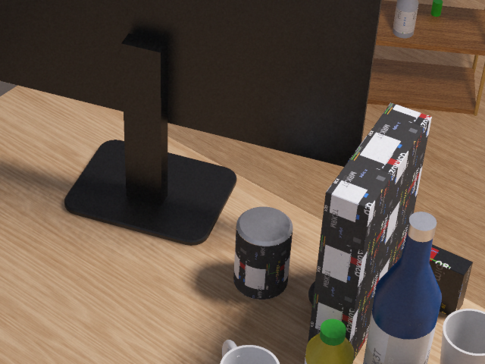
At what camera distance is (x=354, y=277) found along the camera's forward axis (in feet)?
4.554

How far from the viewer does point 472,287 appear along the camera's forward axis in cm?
283.3

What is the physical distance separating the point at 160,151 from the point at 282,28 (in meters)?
0.276

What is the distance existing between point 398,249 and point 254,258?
0.616 feet

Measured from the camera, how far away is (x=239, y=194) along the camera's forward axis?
5.749 ft

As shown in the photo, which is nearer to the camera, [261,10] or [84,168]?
[261,10]

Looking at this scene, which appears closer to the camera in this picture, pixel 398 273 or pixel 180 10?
pixel 398 273

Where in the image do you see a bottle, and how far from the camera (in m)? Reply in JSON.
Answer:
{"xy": [406, 302], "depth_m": 1.330}

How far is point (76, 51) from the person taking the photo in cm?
161.5

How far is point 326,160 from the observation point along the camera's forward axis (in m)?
1.591

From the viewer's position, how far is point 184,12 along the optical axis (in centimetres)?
151.3

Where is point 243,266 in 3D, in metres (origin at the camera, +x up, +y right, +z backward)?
(-0.111, 0.002, -1.564)

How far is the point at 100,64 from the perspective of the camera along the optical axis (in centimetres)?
161.6

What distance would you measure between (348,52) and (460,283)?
0.337m

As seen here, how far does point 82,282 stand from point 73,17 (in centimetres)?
35.6

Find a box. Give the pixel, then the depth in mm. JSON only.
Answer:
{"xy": [367, 221], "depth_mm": 1323}

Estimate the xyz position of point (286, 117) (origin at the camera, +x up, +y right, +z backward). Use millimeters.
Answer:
(84, 58, -1568)

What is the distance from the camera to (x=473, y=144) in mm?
3230

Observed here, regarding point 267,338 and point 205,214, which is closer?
point 267,338
